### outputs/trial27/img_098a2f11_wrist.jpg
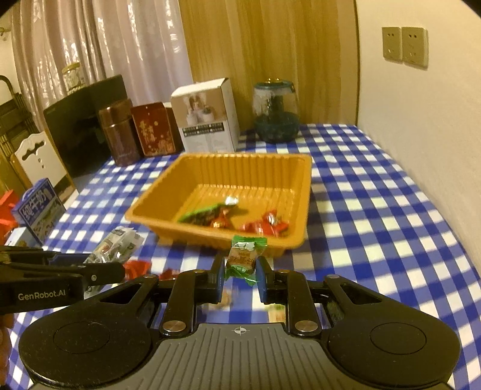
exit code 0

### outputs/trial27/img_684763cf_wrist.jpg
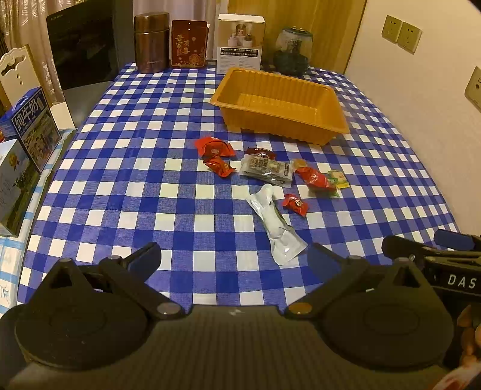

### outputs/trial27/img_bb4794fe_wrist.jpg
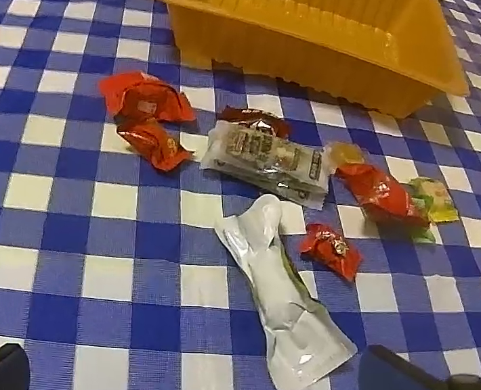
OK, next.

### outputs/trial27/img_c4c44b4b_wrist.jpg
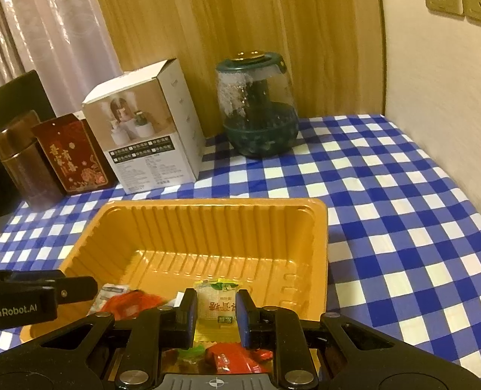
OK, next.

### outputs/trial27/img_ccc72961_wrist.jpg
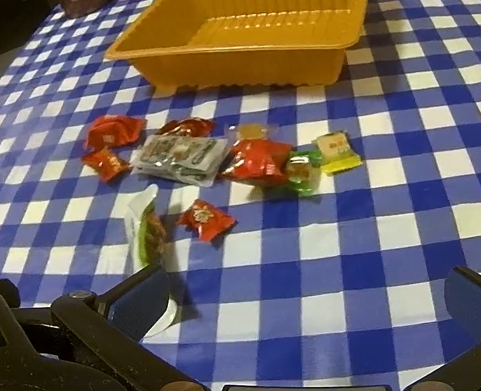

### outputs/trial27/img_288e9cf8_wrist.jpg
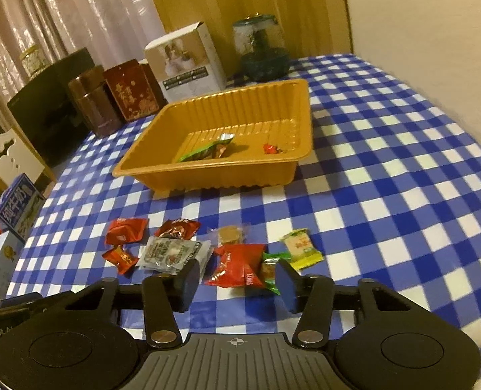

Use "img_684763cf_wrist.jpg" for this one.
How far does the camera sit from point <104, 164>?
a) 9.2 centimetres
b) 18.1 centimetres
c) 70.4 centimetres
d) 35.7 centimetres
d
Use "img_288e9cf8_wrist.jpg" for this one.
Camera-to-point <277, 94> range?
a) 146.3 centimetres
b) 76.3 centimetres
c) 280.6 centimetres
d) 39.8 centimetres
d
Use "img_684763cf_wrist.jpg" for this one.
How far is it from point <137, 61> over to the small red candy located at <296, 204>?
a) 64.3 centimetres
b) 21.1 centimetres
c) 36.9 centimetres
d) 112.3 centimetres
a
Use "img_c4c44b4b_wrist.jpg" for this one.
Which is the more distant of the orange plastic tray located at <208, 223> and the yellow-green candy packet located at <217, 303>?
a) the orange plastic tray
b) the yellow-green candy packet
a
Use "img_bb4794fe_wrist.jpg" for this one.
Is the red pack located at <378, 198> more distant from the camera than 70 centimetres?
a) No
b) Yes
a
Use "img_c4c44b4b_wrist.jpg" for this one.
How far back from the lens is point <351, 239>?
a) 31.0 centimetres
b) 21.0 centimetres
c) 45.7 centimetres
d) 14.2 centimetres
a
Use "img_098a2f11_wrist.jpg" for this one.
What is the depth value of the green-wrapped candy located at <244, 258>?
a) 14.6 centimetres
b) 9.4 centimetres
a
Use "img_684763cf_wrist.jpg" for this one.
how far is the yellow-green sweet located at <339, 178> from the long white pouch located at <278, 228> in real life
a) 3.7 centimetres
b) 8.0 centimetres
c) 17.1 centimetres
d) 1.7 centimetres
c
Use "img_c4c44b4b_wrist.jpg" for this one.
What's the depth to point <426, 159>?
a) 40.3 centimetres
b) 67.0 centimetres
a
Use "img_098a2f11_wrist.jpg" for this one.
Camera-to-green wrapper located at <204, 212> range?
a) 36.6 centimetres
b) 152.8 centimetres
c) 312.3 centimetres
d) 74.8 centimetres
a
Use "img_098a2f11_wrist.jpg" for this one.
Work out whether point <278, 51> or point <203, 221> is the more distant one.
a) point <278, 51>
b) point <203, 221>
a
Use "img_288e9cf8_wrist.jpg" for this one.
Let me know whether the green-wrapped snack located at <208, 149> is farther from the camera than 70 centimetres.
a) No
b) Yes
a
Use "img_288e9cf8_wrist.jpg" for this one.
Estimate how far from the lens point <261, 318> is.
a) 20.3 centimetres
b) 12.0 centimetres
a
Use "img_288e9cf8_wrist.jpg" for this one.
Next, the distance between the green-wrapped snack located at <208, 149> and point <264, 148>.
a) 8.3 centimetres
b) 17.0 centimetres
a
